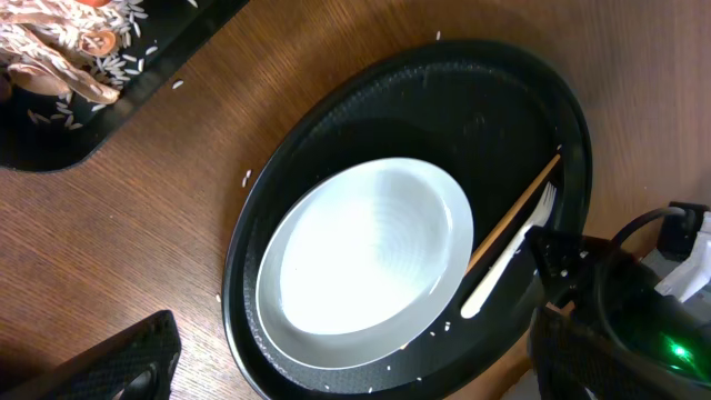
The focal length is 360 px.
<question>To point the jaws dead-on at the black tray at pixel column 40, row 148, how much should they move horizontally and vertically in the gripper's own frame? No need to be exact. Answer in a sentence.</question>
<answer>Move the gripper 15 centimeters to the left and 2 centimeters up.</answer>
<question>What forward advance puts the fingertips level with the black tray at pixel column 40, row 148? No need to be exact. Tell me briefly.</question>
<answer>Estimated 9 centimeters.</answer>
